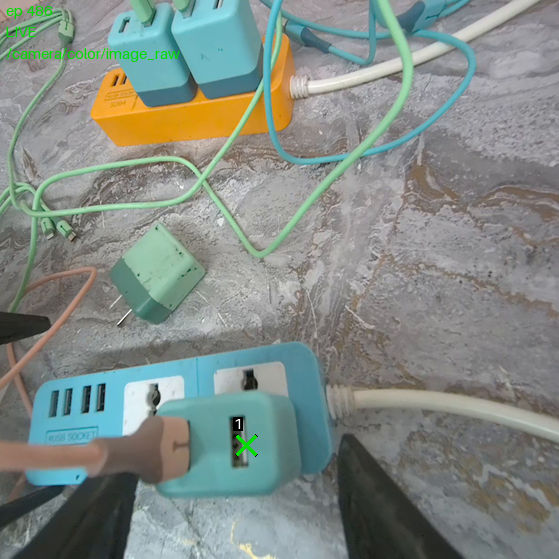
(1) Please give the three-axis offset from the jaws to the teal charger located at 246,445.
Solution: right: 2 mm, up: 3 mm and forward: 1 mm
